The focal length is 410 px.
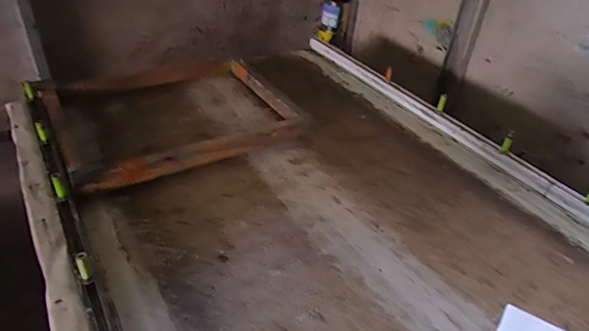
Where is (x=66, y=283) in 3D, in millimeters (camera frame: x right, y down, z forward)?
(-329, 171, 593)

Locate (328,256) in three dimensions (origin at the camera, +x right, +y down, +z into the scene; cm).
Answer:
(5.5, 15.0, 67.6)

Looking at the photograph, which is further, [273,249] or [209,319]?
[273,249]

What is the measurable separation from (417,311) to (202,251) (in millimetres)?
341

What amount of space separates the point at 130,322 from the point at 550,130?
1.212 metres

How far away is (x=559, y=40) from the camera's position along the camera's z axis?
1135 millimetres

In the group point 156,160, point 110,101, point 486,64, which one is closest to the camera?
point 156,160

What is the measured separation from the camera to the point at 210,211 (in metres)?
0.738

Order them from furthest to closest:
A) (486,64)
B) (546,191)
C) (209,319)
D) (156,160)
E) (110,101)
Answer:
(486,64), (110,101), (546,191), (156,160), (209,319)

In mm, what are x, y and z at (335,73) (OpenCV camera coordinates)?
(124, -279, 1244)

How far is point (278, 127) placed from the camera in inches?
35.33

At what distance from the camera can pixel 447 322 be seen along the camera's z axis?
597 millimetres

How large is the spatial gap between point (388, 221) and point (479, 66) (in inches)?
33.82

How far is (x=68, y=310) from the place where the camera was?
1.852 feet

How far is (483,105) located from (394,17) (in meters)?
0.507

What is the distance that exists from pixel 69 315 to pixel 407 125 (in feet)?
2.709

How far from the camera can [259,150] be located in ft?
2.848

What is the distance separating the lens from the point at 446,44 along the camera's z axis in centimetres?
145.4

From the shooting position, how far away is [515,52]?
125.4 cm

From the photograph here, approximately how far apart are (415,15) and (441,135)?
29.12 inches

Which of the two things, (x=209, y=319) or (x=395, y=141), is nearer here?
(x=209, y=319)

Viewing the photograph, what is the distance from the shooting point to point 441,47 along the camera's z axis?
146.1 cm
